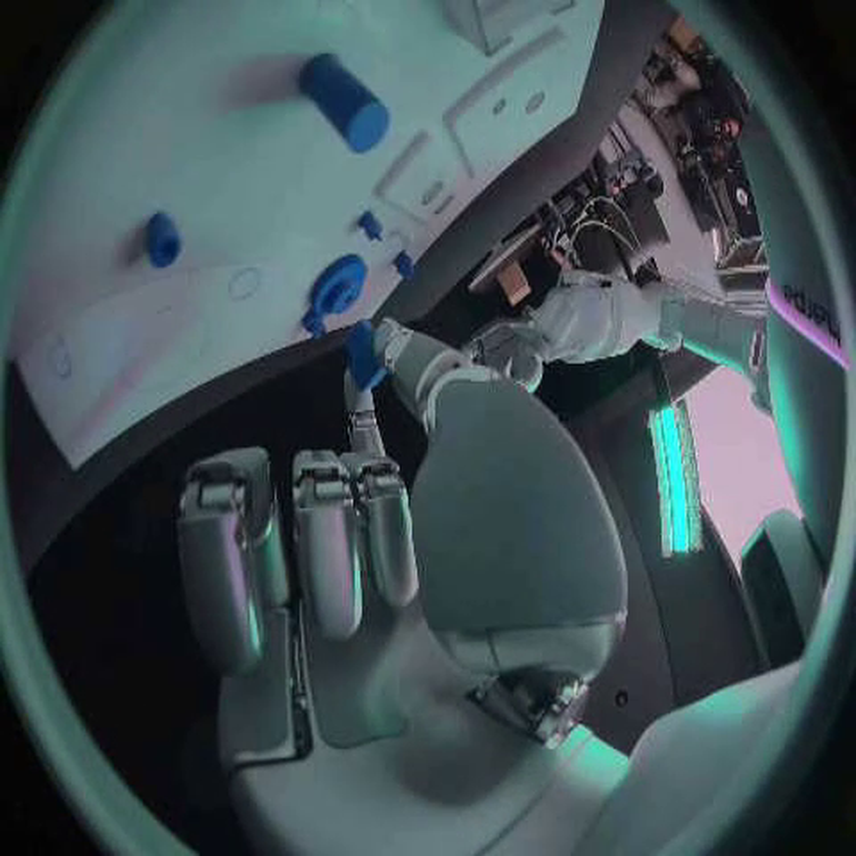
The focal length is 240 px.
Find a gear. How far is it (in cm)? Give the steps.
Location: (336, 288)
Edges: (303, 323), (363, 262)
Size in the image = sqrt((363 - 303)**2 + (323 - 262)**2) = 86 px
Actual size ~ 7.7 cm
Depth = focal length * actual size / size in the image = 240 * 7.7 / 86 = 21.5 cm
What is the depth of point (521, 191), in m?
0.315
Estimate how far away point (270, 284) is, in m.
0.141
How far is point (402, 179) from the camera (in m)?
0.138
